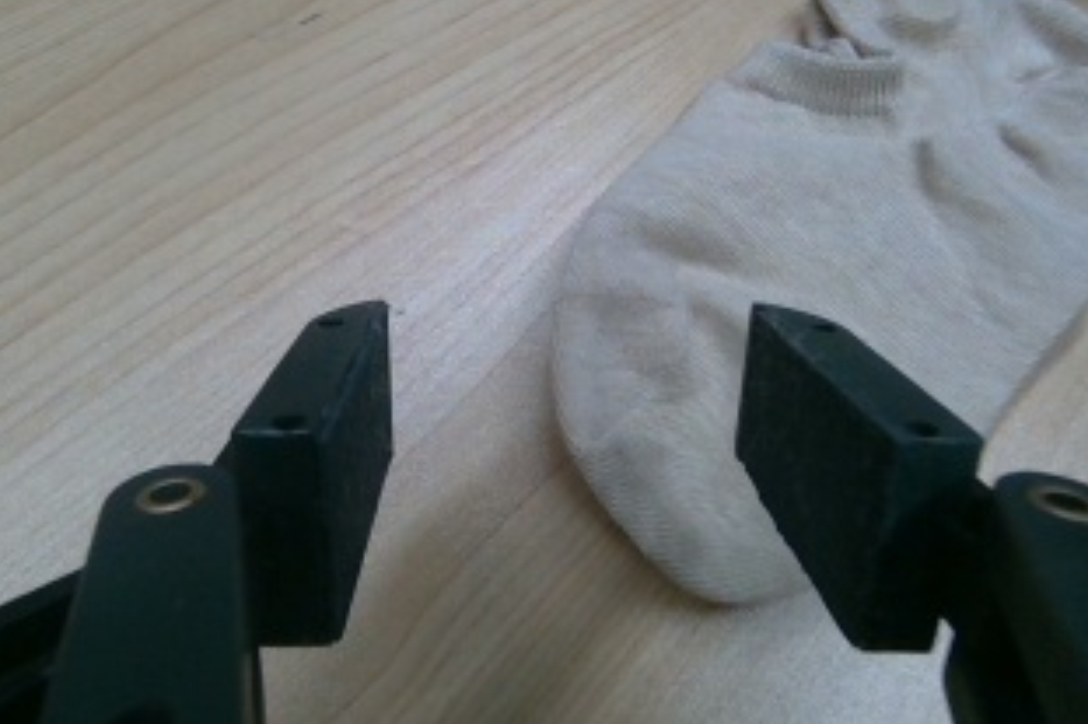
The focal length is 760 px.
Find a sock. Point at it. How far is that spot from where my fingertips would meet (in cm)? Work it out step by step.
Where the fingertips would meet: at (558, 369), depth ≈ 11.4 cm
Sock: at (883, 187), depth ≈ 15.7 cm
Ahead = object depth - fingertip depth = 15.7 - 11.4 = 4.3 cm
Right of the fingertips ≈ 7.1 cm
Down from the fingertips ≈ -3.5 cm
Total distance = √(ahead² + right² + down²) = √(4.3² + 7.1² + (-3.5)²) = 9.0 cm
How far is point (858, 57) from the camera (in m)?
0.170
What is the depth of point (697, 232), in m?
0.148
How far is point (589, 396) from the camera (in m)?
0.132
